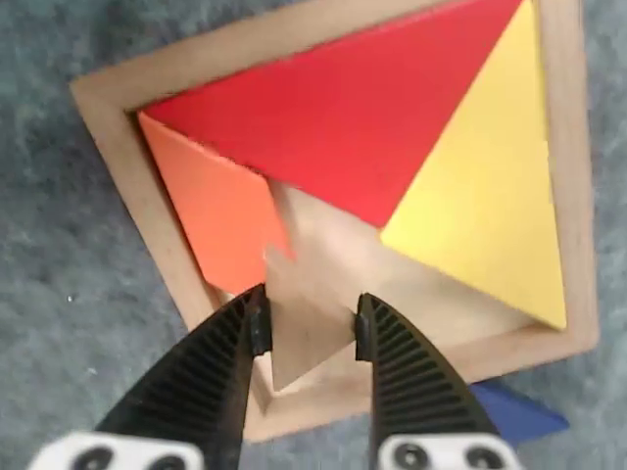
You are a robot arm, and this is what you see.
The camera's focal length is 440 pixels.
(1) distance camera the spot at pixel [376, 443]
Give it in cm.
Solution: roughly 7.7 cm
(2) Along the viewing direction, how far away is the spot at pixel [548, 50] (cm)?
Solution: roughly 11.1 cm
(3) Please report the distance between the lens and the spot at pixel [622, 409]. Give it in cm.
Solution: roughly 17.3 cm
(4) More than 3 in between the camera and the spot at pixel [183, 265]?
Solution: yes
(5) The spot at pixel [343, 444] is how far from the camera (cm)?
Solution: roughly 17.1 cm
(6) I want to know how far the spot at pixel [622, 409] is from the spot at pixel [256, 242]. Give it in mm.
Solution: roughly 160 mm
